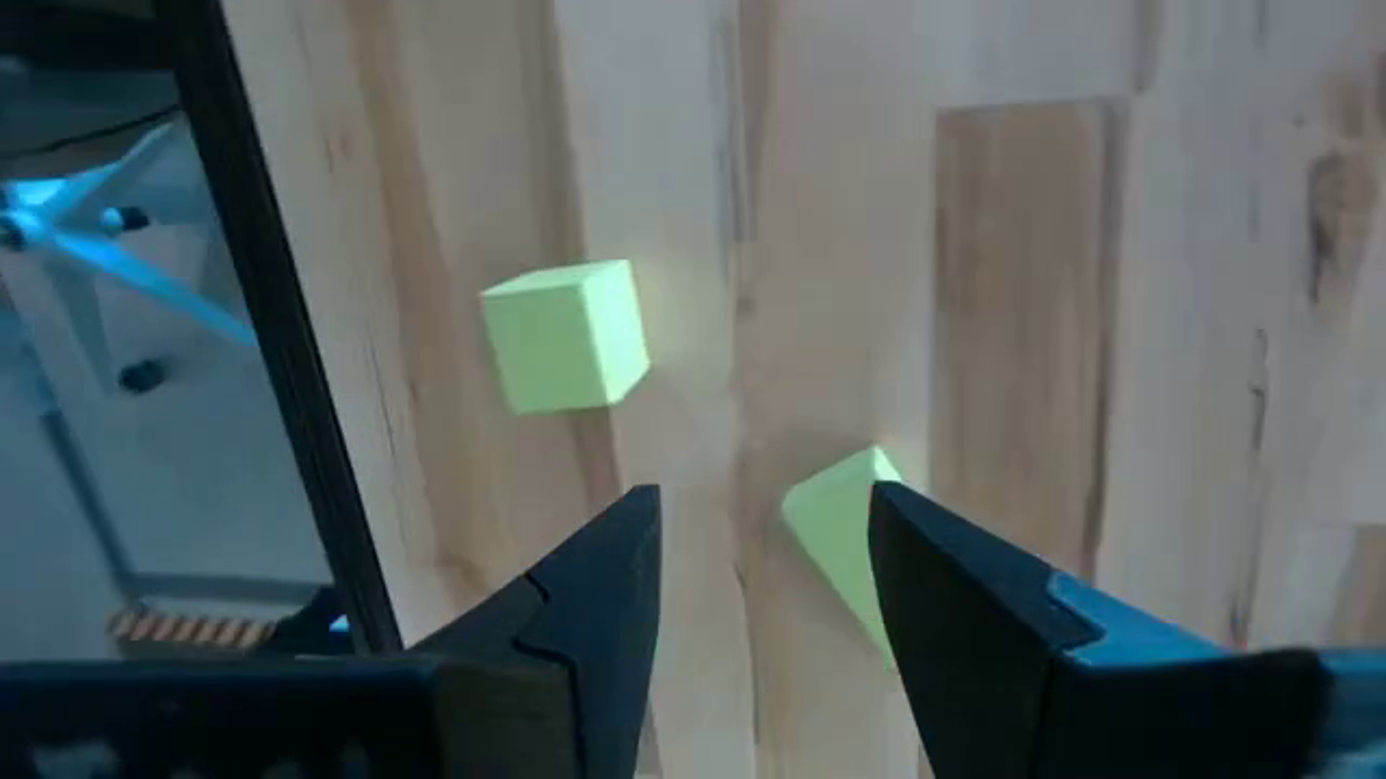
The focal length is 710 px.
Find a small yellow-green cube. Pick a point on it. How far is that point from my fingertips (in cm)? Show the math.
Where the fingertips would meet: pixel (772, 512), depth ≈ 10.9 cm
Small yellow-green cube: pixel (559, 314), depth ≈ 16.3 cm
Forward = object depth - fingertip depth = 16.3 - 10.9 = 5.4 cm
Right of the fingertips ≈ -4.4 cm
Down from the fingertips ≈ -3.7 cm
Straight-line distance = √(forward² + right² + down²) = √(5.4² + (-4.4)² + (-3.7)²) = 7.9 cm
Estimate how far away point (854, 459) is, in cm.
18.6
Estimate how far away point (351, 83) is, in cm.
18.2
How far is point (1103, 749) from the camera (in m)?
0.05
